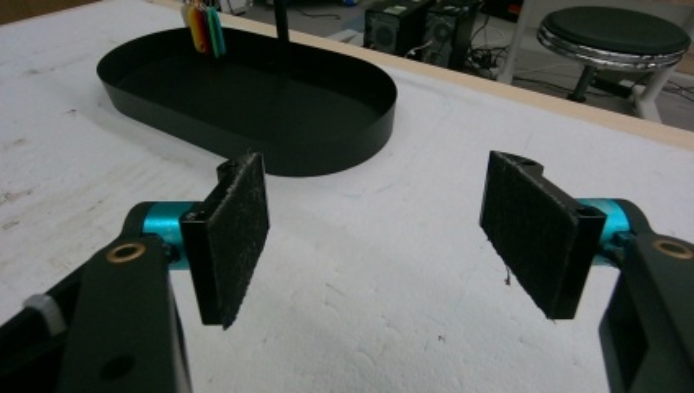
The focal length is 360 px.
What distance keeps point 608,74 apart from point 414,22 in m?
1.019

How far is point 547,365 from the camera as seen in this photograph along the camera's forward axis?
16.5cm

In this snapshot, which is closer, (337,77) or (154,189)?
(154,189)

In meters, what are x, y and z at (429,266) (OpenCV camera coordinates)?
(0.048, 0.040, 0.205)

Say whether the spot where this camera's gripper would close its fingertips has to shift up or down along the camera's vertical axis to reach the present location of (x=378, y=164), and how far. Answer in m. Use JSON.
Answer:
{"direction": "up", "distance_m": 0.030}

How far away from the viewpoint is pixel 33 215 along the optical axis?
23.3cm

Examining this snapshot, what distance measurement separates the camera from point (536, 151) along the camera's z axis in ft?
0.933

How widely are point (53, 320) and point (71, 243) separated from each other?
7.55 inches

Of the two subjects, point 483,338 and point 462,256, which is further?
point 462,256

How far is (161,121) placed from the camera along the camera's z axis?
293 millimetres

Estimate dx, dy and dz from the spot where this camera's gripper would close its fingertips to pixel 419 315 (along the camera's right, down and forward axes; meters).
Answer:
(0.029, 0.055, 0.071)

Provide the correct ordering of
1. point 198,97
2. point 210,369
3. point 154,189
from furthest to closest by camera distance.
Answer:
point 198,97, point 154,189, point 210,369

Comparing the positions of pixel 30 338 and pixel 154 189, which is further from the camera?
pixel 154 189

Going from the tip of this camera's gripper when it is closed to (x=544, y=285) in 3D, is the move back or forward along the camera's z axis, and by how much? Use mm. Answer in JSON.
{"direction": "back", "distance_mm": 29}

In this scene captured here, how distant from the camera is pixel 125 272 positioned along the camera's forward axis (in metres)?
0.064

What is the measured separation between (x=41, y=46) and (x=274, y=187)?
41.5 cm

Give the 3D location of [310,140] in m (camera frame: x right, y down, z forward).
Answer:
(-0.030, -0.046, 0.292)

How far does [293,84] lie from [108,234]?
22.0cm

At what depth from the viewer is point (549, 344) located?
17.2 centimetres

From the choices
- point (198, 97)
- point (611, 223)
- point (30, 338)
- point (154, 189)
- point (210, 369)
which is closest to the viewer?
point (30, 338)

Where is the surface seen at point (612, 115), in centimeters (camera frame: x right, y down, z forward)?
(26.1, -7.9, 34.6)

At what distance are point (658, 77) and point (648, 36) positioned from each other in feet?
2.782

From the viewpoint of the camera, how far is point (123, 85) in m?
0.361

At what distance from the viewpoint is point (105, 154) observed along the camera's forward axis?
0.918 ft

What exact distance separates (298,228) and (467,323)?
0.365ft

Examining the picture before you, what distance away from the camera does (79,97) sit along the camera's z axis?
34.6 centimetres

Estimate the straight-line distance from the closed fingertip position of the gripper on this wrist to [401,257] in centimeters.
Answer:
10.4
